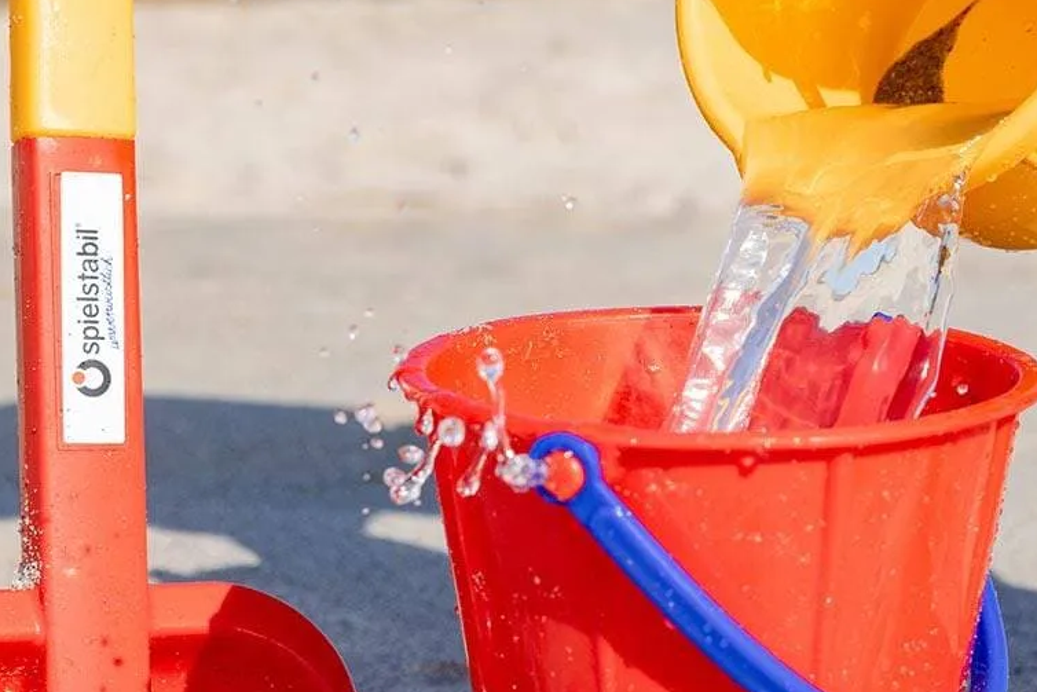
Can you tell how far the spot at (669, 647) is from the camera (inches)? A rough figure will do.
30
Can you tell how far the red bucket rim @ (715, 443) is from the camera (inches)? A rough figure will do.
29
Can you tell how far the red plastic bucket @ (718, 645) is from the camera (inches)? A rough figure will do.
30
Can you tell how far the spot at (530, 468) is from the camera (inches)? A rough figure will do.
30
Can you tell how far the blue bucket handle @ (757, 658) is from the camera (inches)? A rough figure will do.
30
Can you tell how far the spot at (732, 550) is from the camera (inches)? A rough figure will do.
30
